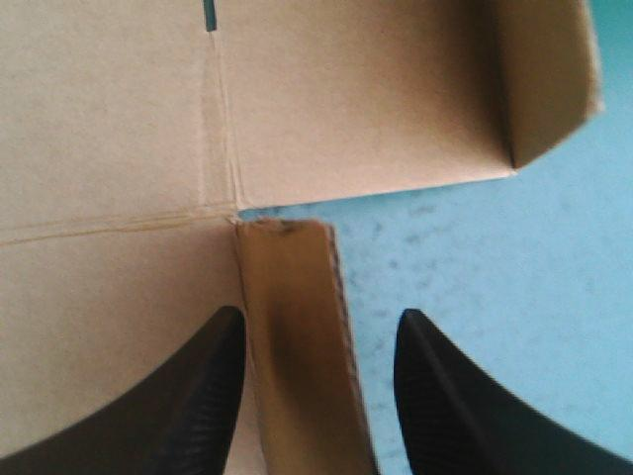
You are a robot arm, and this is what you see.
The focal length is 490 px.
Is pixel <204, 363> set back farther from the camera than pixel <577, 279>? Return a boolean.
Answer:
False
Could you figure out which of pixel <582, 145> and pixel <60, 132> is farther away?
Answer:
pixel <582, 145>
What's the z-distance of pixel <58, 254> from the camera? (in cm) Roughly is fine.
Answer:
15
Tell me the distance from the viewpoint to pixel <544, 238>. (in cm) Roughly is fine.
Answer:
19
How far does pixel <168, 217> lie from the point of view of this shot? (in cm) Roughly is fine.
Answer:
15
Pixel <168, 217> and pixel <544, 238>: distance? (in cm) Roughly is fine.
Answer:
14
